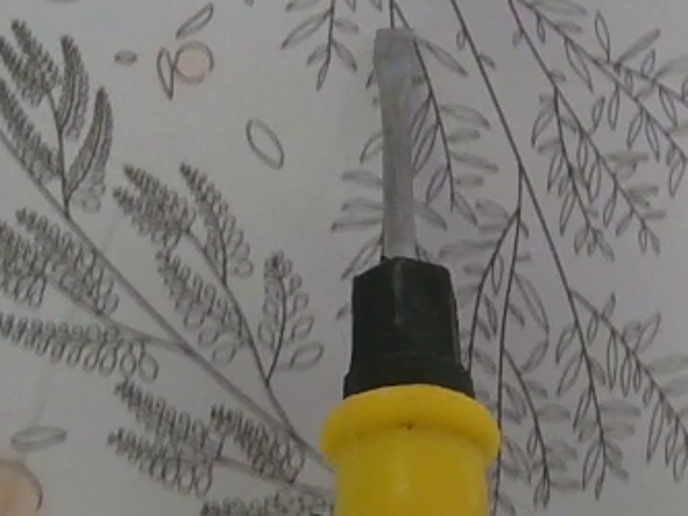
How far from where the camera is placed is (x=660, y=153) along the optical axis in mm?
143

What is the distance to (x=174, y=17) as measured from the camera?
137 mm

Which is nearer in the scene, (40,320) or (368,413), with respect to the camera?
(368,413)

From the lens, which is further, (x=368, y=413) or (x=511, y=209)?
(x=511, y=209)

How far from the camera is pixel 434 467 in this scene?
0.087 meters

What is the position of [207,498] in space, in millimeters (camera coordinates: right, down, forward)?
(-19, 33, 125)

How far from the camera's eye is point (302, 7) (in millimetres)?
140

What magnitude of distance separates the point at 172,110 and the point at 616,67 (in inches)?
2.83

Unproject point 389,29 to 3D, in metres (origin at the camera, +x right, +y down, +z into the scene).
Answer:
(0.007, -0.036, 0.141)

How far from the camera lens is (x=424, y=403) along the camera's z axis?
89 millimetres

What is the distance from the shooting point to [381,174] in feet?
0.448

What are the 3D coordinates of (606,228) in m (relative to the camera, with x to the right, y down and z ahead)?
(0.042, -0.005, 0.140)

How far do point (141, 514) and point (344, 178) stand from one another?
0.056 m

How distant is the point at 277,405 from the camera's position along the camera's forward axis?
0.423 ft

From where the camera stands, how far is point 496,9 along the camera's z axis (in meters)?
0.144

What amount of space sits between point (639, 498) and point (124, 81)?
0.099 meters

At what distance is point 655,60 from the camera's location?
14.6 cm

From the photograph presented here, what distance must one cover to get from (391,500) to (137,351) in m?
0.055

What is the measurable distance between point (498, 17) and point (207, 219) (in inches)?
2.26

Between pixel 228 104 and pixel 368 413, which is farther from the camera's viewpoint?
pixel 228 104

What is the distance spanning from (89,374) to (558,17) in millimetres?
92
